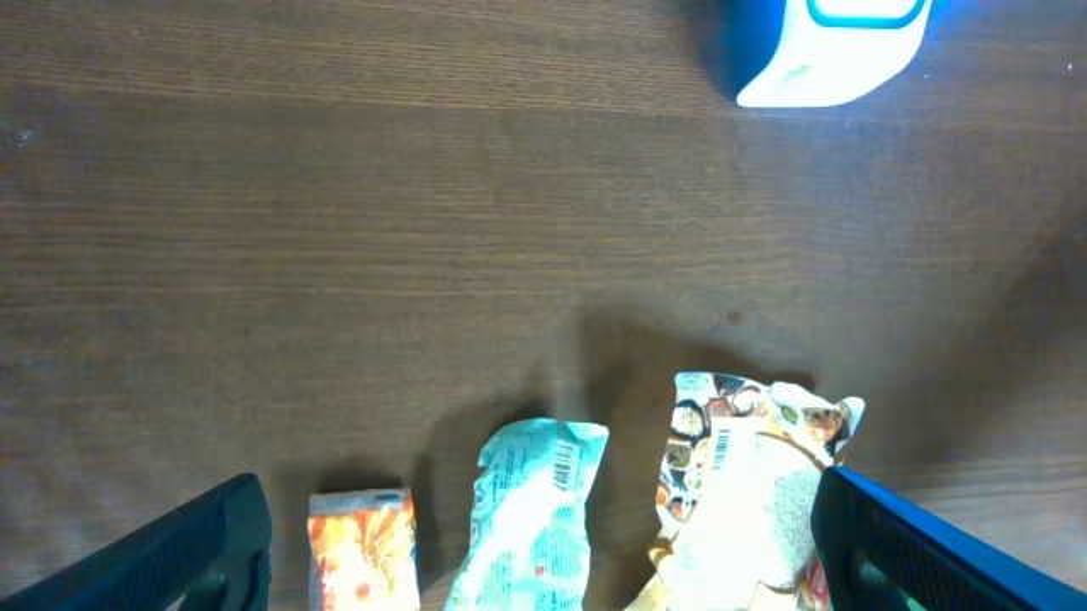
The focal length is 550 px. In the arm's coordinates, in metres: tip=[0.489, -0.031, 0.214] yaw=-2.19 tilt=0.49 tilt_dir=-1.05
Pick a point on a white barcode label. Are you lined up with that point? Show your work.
White barcode label: at (564, 448)
Spot straight below the gripper: (457, 360)
Gap right in the image ≈ 0.054 m
Gap up in the image ≈ -0.043 m
Image right, in the arm's axes = (cos(yaw), sin(yaw)) = (cos(-2.19), sin(-2.19)) = (-0.580, -0.814)
Image up, in the arm's axes = (-sin(yaw), cos(yaw)) = (0.814, -0.580)
Move = gap right × image right + gap up × image up = 0.054 × (-0.580, -0.814) + (-0.043) × (0.814, -0.580) = (-0.066, -0.019) m
New position = tip + move = (0.489, -0.031) + (-0.066, -0.019) = (0.423, -0.050) m
Distance to move = √((-0.066)² + (-0.019)²) = 0.069 m
Lined up (within 0.02 m)? 0.069 ≥ 0.02, so no
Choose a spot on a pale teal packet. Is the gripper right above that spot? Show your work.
Pale teal packet: at (527, 562)
Spot straight below the gripper: (457, 360)
Gap right in the image ≈ 0.035 m
Gap up in the image ≈ -0.103 m
Image right, in the arm's axes = (cos(yaw), sin(yaw)) = (cos(-2.19), sin(-2.19)) = (-0.580, -0.814)
Image up, in the arm's axes = (-sin(yaw), cos(yaw)) = (0.814, -0.580)
Move = gap right × image right + gap up × image up = 0.035 × (-0.580, -0.814) + (-0.103) × (0.814, -0.580) = (-0.104, 0.031) m
New position = tip + move = (0.489, -0.031) + (-0.104, 0.031) = (0.385, 0.000) m
Distance to move = √((-0.104)² + 0.031²) = 0.109 m
Lined up (within 0.02 m)? 0.109 ≥ 0.02, so no
